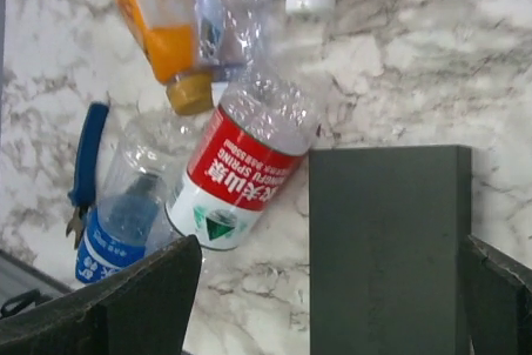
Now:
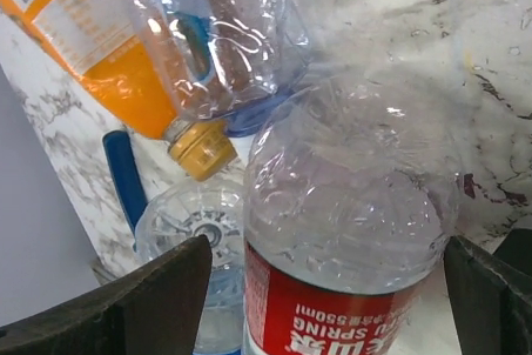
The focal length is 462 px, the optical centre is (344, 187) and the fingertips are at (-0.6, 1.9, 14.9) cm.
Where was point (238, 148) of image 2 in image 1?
[215, 88]
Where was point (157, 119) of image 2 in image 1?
[175, 65]
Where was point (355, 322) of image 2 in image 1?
[248, 160]
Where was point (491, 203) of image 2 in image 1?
[326, 139]
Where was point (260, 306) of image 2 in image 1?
[206, 141]
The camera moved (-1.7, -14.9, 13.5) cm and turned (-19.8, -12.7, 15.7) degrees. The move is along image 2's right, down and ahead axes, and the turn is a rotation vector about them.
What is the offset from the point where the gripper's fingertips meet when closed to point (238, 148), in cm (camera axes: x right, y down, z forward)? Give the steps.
Same point in image 1: (215, 88)
Lens distortion: small
With the camera's turn undone = (215, 88) rotated by (19.8, 12.7, -15.7) degrees = (264, -59)
Parallax in y = -59 − 148 = -207 px
Pixels from centre = -59 − 187 = -246 px
Depth = (focal length × move down − pixels from centre × move ahead) ÷ parallax = (462 × (-14.9) − (-246) × 13.5) ÷ (-207) = (-6883.8 − (-3321)) ÷ (-207) = -3562.8 ÷ (-207) = 17.2 cm
Right of the camera = (x − centre x) × depth ÷ focal length = (238 − 344) × 17.2 ÷ 462 = -3.9 cm
Down from the camera = (y − centre y) × depth ÷ focal length = (148 − 187) × 17.2 ÷ 462 = -1.5 cm
From the fingertips = (right, down, depth) − fingertips = (-3.9, -1.5, 17.2) − (-0.6, 1.9, 14.9) = (-3.3, -3.4, 2.3) cm
Between the fingers? no
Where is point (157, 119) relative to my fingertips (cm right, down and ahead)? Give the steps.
Same point in image 1: (175, 65)
Lens distortion: small
With the camera's turn undone = (175, 65) rotated by (19.8, 12.7, -15.7) degrees = (217, -70)
Parallax in y = -70 − 119 = -189 px
Pixels from centre = -70 − 187 = -257 px
Depth = (focal length × move down − pixels from centre × move ahead) ÷ parallax = (462 × (-14.9) − (-257) × 13.5) ÷ (-189) = (-6883.8 − (-3469.5)) ÷ (-189) = -3414.3 ÷ (-189) = 18.1 cm
Right of the camera = (x − centre x) × depth ÷ focal length = (157 − 344) × 18.1 ÷ 462 = -7.3 cm
Down from the camera = (y − centre y) × depth ÷ focal length = (119 − 187) × 18.1 ÷ 462 = -2.7 cm
From the fingertips = (right, down, depth) − fingertips = (-7.3, -2.7, 18.1) − (-0.6, 1.9, 14.9) = (-6.7, -4.6, 3.2) cm
Between the fingers? no
